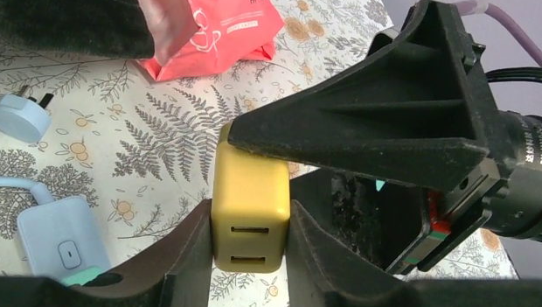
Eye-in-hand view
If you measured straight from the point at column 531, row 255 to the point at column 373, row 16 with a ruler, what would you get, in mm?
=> Approx. 465mm
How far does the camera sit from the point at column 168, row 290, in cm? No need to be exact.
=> Approx. 7cm
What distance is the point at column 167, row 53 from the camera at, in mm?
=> Approx. 341mm
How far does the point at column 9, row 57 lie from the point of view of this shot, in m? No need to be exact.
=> Approx. 0.29m
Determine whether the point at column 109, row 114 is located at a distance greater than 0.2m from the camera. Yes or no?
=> Yes
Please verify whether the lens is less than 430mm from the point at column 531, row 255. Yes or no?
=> No
